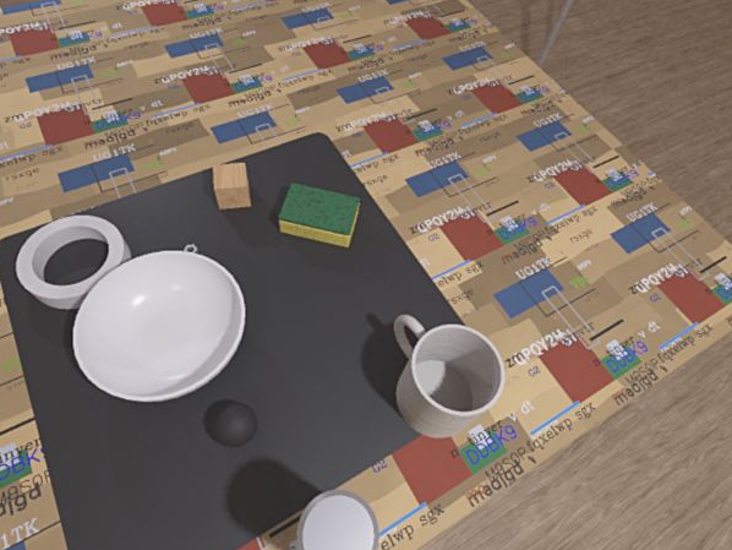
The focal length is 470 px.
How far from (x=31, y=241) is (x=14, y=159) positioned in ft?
0.52

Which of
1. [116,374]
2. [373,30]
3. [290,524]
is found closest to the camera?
[290,524]

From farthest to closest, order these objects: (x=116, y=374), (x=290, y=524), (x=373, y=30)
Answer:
(x=373, y=30)
(x=116, y=374)
(x=290, y=524)

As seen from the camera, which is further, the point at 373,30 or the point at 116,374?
the point at 373,30

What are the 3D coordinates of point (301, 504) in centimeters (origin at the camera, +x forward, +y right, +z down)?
(42.4, -5.8, 20.6)

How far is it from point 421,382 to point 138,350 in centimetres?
29.0

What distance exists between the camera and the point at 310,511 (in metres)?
0.30

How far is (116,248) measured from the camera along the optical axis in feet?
1.67

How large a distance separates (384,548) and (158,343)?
0.29 metres

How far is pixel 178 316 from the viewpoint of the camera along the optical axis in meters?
0.50

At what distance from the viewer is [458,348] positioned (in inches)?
18.19

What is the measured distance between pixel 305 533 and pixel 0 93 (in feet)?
2.33

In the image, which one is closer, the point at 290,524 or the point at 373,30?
the point at 290,524

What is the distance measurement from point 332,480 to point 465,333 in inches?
7.24

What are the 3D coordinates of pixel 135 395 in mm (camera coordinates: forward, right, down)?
(429, -211, 110)

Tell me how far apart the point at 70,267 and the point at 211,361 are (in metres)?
0.20

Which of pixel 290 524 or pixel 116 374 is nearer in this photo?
pixel 290 524

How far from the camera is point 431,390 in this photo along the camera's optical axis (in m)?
0.48

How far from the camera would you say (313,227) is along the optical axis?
54.4cm

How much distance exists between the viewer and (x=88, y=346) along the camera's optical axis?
44.6 centimetres

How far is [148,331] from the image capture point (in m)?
0.49

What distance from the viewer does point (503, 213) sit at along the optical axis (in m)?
0.62

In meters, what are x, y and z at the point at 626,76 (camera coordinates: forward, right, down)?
(1.898, 1.053, -0.802)
